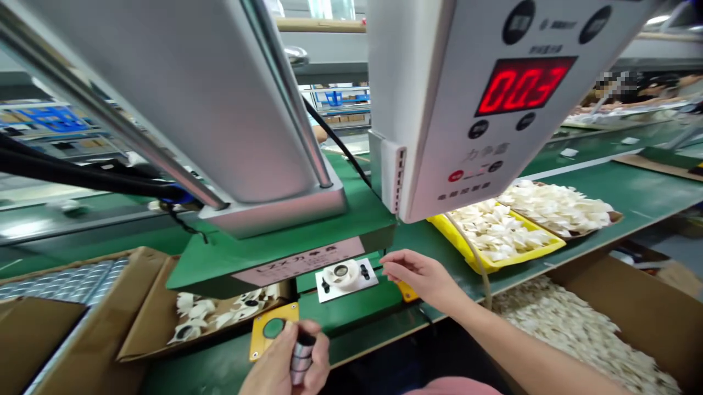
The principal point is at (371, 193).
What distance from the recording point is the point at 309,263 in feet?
0.347

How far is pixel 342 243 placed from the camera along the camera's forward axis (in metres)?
0.102

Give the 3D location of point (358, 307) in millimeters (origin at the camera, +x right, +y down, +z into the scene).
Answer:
(-21, 241, 277)

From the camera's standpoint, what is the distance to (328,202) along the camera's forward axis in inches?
4.24

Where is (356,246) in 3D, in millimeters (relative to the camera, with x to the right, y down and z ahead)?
(-10, 44, 111)

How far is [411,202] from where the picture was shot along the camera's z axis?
0.336ft

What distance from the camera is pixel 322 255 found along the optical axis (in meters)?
0.104

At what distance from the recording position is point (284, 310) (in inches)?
11.12

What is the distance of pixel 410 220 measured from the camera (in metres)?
0.111

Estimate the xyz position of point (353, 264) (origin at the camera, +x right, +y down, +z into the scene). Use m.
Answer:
(-0.029, 0.155, 0.287)

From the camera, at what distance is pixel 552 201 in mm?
431

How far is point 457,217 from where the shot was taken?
17.87 inches
